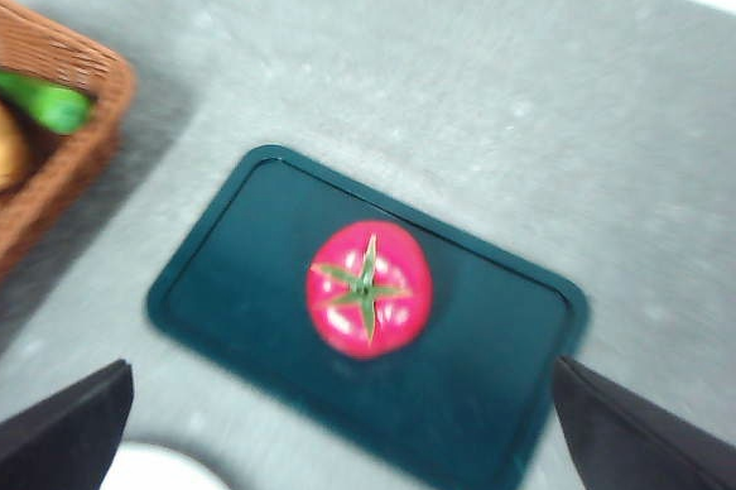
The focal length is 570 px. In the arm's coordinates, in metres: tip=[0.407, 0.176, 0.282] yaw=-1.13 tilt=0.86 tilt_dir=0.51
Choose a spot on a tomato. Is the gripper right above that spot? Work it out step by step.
Tomato: at (369, 288)
Spot straight below the gripper: (374, 481)
Gap right in the image ≈ 0.001 m
Gap up in the image ≈ 0.091 m
Image right, in the arm's axes = (cos(yaw), sin(yaw)) = (cos(-1.13), sin(-1.13)) = (0.427, -0.904)
Image up, in the arm's axes = (-sin(yaw), cos(yaw)) = (0.904, 0.427)
Move = gap right × image right + gap up × image up = 0.001 × (0.427, -0.904) + 0.091 × (0.904, 0.427) = (0.083, 0.038) m
New position = tip + move = (0.407, 0.176) + (0.083, 0.038) = (0.490, 0.214) m
Distance to move = √(0.083² + 0.038²) = 0.091 m
Lined up (within 0.02 m)? 0.091 ≥ 0.02, so no
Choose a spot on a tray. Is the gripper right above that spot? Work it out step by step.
Tray: at (237, 279)
Spot straight below the gripper: (374, 481)
Gap right in the image ≈ -0.091 m
Gap up in the image ≈ 0.126 m
Image right, in the arm's axes = (cos(yaw), sin(yaw)) = (cos(-1.13), sin(-1.13)) = (0.427, -0.904)
Image up, in the arm's axes = (-sin(yaw), cos(yaw)) = (0.904, 0.427)
Move = gap right × image right + gap up × image up = -0.091 × (0.427, -0.904) + 0.126 × (0.904, 0.427) = (0.075, 0.136) m
New position = tip + move = (0.407, 0.176) + (0.075, 0.136) = (0.482, 0.312) m
Distance to move = √(0.075² + 0.136²) = 0.155 m
Lined up (within 0.02 m)? 0.155 ≥ 0.02, so no
